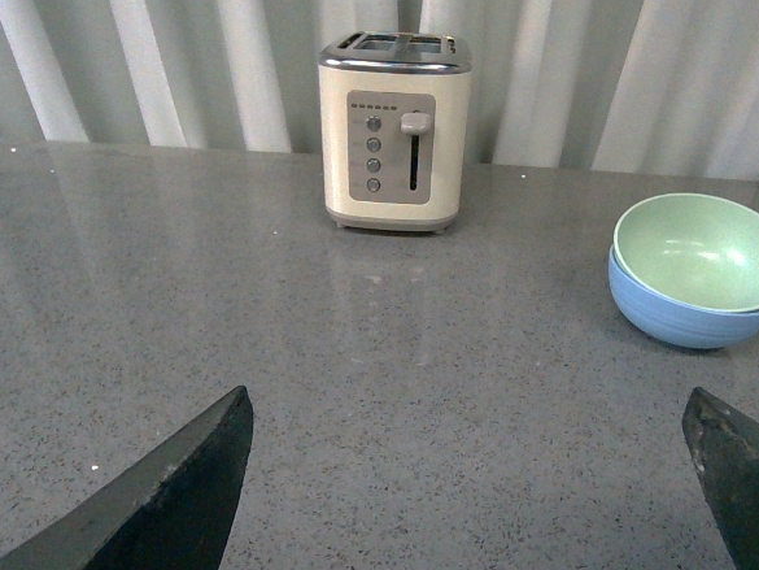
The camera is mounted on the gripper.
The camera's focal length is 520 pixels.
Q1. Distance of the green bowl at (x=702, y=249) from the gripper fingertips? Answer in mm.
A1. 445 mm

